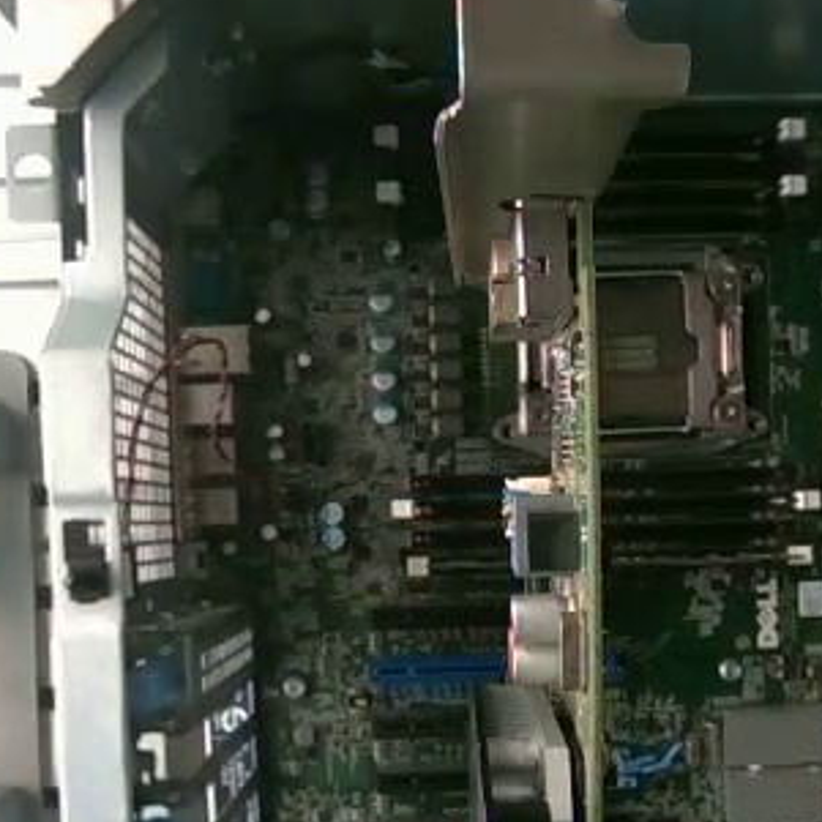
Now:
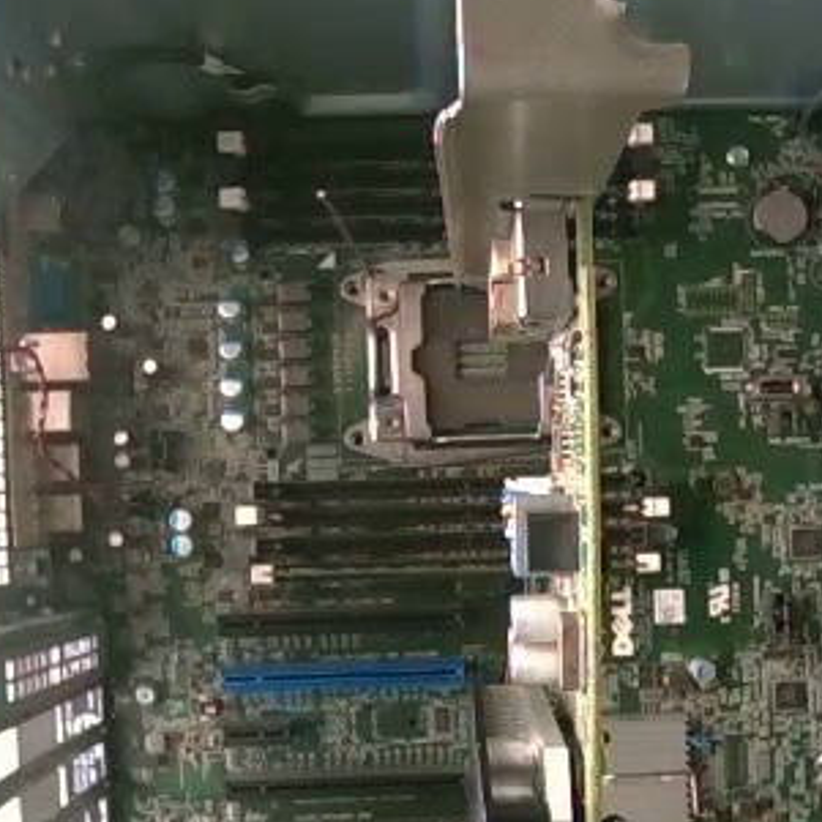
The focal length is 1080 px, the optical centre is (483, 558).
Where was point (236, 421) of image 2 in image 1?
[388, 415]
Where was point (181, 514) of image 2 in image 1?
[334, 507]
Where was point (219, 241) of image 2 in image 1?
[370, 235]
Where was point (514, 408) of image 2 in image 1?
[662, 402]
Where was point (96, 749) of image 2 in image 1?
[251, 742]
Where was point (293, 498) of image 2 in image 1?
[442, 491]
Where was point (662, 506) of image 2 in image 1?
[814, 499]
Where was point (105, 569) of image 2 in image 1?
[255, 562]
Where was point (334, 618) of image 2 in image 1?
[482, 611]
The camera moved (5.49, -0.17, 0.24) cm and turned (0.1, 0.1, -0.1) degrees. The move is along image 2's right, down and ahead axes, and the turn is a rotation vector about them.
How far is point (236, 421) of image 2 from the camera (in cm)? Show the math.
In image 1: (388, 415)
Lens distortion: small
Without the rotation = (388, 415) rotated by (-0.1, -0.1, 0.1) degrees = (386, 417)
Shift in x = 386 - 236 = 150 px
Pixels from centre = 386 - 483 = -97 px
Depth = (focal length * move right - pixels from centre * move ahead) / shift = (1080 * 5.49 - (-97) * 0.24) / 150 = (5929.2 - (-23.28)) / 150 = 5952.48 / 150 = 39.7 cm
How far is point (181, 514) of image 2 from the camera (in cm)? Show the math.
In image 1: (334, 507)
Lens distortion: small
Without the rotation = (334, 507) rotated by (-0.1, -0.1, 0.1) degrees = (332, 509)
Shift in x = 332 - 181 = 151 px
Pixels from centre = 332 - 483 = -151 px
Depth = (focal length * move right - pixels from centre * move ahead) / shift = (1080 * 5.49 - (-151) * 0.24) / 151 = (5929.2 - (-36.24)) / 151 = 5965.44 / 151 = 39.5 cm
